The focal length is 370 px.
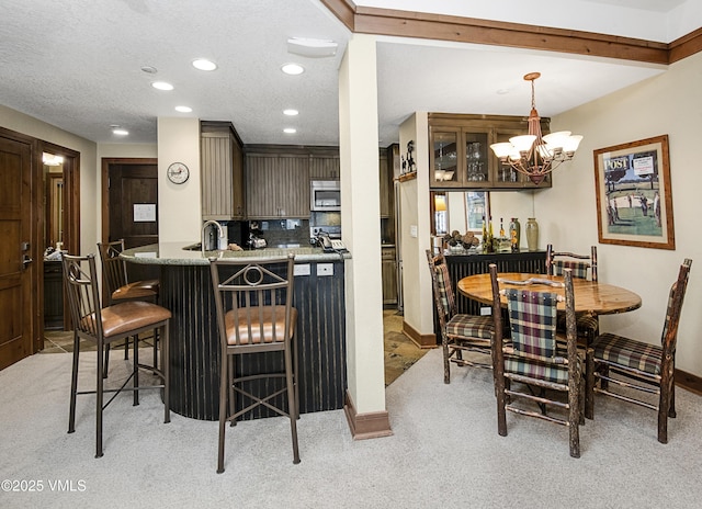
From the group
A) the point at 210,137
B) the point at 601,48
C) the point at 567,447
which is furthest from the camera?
the point at 210,137

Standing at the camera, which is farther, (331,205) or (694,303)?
(331,205)

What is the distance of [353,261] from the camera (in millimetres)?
2209

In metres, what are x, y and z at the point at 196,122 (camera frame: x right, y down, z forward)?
(-1.62, -1.39, 3.90)

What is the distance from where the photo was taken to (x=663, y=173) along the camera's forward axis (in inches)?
117

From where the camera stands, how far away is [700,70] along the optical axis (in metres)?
2.68

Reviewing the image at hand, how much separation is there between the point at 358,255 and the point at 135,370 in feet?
6.05

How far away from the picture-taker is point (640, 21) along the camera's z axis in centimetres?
277

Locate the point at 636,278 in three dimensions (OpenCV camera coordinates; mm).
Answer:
(2499, 206, 3256)

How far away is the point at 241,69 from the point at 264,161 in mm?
2630

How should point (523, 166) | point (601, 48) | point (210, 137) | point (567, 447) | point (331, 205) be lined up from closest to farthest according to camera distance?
point (567, 447)
point (601, 48)
point (523, 166)
point (210, 137)
point (331, 205)

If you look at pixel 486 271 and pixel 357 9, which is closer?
pixel 357 9

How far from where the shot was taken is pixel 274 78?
9.49 feet

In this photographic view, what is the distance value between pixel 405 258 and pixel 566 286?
2451mm

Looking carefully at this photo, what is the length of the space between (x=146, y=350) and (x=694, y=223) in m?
4.94

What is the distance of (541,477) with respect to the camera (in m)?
1.83

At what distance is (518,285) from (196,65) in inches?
110

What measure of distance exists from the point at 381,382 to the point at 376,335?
11.4 inches

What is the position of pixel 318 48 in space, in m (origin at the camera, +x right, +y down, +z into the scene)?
(-0.20, -1.28, 2.32)

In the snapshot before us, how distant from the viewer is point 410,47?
2.39 metres

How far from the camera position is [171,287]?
2490 millimetres

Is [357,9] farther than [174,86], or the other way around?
[174,86]

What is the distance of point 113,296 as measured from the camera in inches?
119
